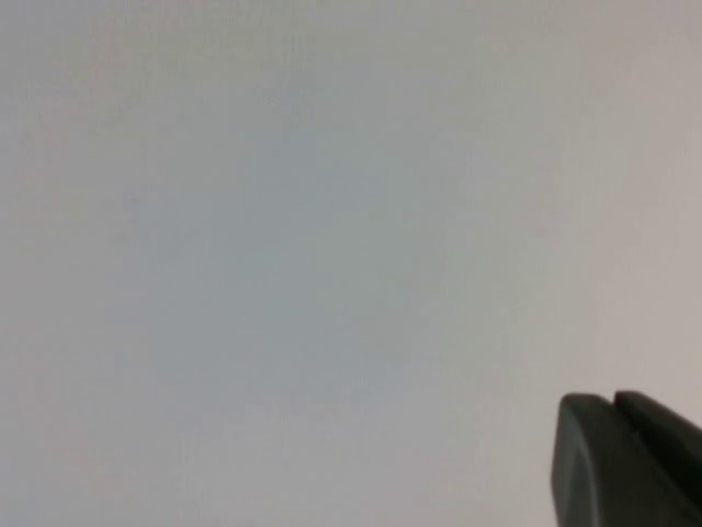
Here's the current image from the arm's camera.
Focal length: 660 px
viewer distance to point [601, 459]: 9 cm.
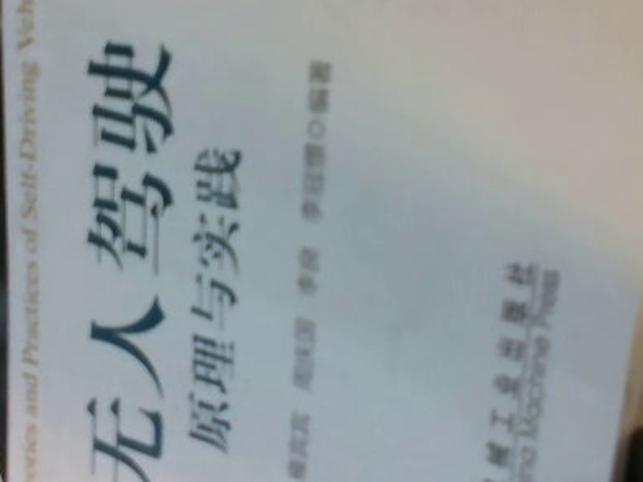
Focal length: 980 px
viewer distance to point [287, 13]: 12 cm.
